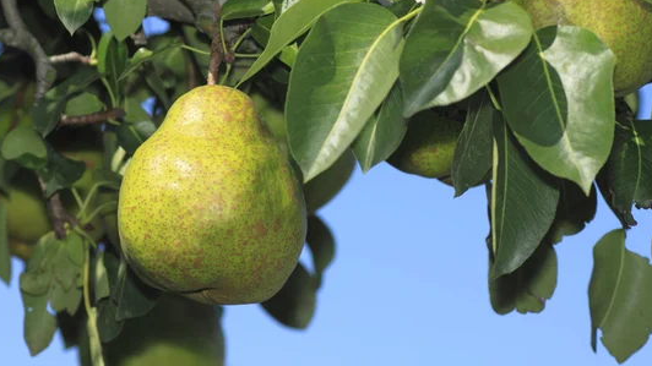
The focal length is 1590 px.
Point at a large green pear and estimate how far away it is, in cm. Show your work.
Position in the image: (211, 203)
Edges: (199, 88), (226, 304)
Apparent size = sqrt((226 - 199)^2 + (304 - 88)^2) = 218 px
Actual size: about 9.7 cm
Depth = focal length * actual size / apparent size = 1590 * 9.7 / 218 = 70.7 cm
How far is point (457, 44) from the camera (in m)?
0.614
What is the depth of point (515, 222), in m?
0.690
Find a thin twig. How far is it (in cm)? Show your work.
Position in the image: (92, 118)
Edges: (59, 123), (124, 113)
Apparent size = sqrt((124 - 59)^2 + (123 - 113)^2) = 66 px
Actual size: about 3.7 cm
Depth = focal length * actual size / apparent size = 1590 * 3.7 / 66 = 89.1 cm
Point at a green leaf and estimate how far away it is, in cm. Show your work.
Position in the image: (340, 82)
Edges: (304, 181), (374, 4)
Apparent size = sqrt((374 - 304)^2 + (181 - 4)^2) = 190 px
Actual size: about 7.6 cm
Depth = focal length * actual size / apparent size = 1590 * 7.6 / 190 = 63.6 cm
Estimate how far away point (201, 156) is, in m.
0.713
